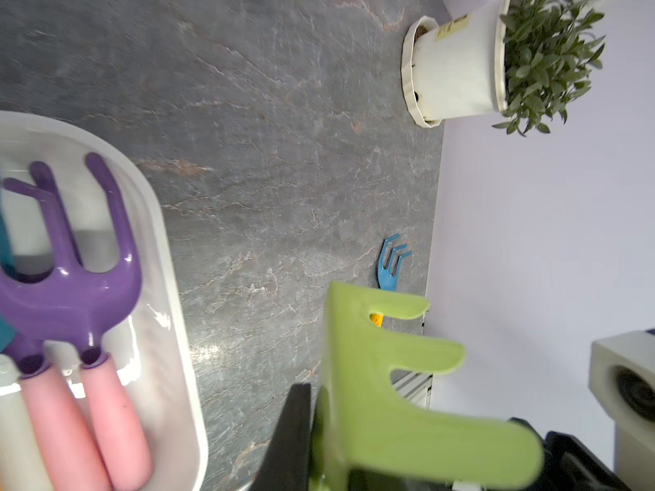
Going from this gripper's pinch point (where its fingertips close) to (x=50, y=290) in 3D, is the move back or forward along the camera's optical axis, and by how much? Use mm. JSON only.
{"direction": "forward", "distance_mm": 56}

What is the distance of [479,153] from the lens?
60.4 cm

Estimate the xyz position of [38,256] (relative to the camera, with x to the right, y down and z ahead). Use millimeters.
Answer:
(-174, 6, 161)

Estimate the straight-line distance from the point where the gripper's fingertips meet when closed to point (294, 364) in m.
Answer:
0.260

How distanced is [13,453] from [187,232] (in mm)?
160

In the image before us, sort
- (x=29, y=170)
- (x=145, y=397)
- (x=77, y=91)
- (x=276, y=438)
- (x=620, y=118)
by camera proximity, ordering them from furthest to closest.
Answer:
(x=620, y=118) → (x=145, y=397) → (x=77, y=91) → (x=29, y=170) → (x=276, y=438)

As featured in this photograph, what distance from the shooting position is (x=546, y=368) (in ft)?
1.819

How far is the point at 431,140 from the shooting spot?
1.852 ft

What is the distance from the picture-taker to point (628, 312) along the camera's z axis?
0.478 m

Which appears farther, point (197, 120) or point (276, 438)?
point (197, 120)

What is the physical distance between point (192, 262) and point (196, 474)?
0.143 m

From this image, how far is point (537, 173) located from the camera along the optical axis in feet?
1.799

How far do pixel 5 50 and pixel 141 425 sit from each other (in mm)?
234

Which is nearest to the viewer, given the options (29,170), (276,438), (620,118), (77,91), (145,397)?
(276,438)

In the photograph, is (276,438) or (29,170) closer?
(276,438)

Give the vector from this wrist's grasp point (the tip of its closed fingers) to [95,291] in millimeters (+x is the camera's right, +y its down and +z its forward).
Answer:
(-135, -24, 64)

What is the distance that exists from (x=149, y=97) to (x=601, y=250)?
69.1 centimetres

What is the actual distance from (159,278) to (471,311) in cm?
64.3

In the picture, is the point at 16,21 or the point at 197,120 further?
the point at 197,120

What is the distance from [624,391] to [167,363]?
0.246 metres

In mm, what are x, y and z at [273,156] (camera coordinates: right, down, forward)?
(-57, -87, 285)

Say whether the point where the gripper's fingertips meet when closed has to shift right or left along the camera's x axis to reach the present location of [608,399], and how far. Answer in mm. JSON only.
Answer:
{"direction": "right", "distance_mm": 115}

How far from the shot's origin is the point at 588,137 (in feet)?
1.663

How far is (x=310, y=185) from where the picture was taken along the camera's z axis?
32.9 cm

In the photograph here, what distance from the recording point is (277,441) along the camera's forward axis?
0.235 feet

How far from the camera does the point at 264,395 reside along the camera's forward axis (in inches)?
12.11

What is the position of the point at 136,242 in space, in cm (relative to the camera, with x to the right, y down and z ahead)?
(-11.7, -0.2, 16.6)
